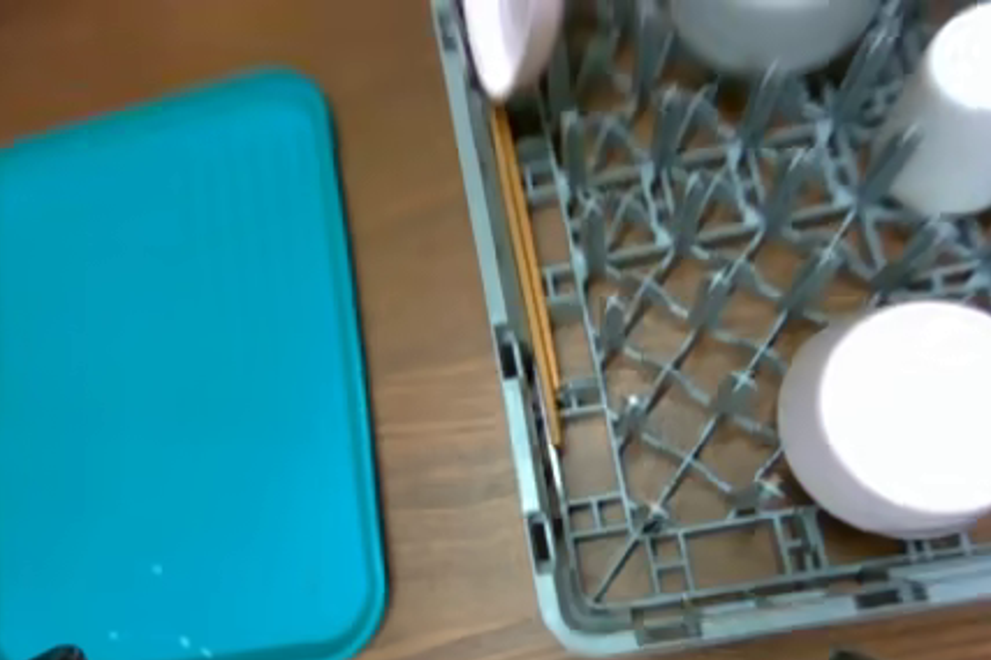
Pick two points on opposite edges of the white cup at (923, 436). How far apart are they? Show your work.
True size ~ 10.5 cm
Edge pixels: (891, 309), (947, 531)
Size in pixels = sqrt((947 - 891)**2 + (531 - 309)**2) = 229 px
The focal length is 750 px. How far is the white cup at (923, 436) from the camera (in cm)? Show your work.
Distance = focal length * true size / size in pixels = 750 * 10.5 / 229 = 34.4 cm
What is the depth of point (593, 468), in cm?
44.7
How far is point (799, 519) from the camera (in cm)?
40.9
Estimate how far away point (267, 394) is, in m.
0.505
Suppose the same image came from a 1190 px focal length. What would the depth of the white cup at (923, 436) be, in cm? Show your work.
Distance = focal length * true size / size in pixels = 1190 * 10.5 / 229 = 54.6 cm
